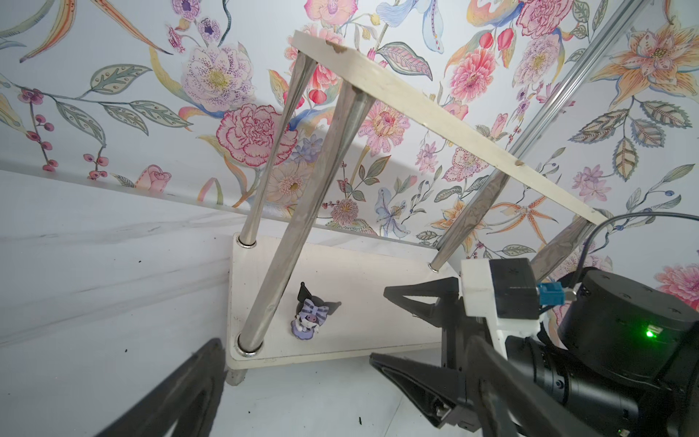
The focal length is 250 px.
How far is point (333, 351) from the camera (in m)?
0.314
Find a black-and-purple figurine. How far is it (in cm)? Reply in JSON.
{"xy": [314, 310], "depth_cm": 28.8}
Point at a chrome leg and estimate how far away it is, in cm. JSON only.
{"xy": [355, 102], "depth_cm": 15.6}
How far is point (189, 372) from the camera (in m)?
0.075
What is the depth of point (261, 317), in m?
0.243
